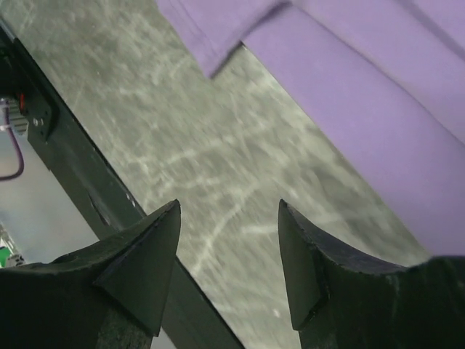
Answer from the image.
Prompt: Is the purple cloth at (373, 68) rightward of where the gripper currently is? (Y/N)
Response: Y.

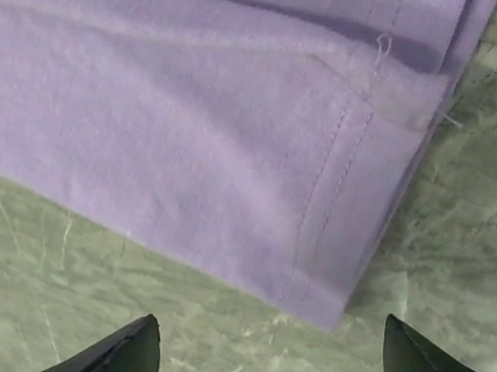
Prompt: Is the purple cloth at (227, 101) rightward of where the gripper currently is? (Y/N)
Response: N.

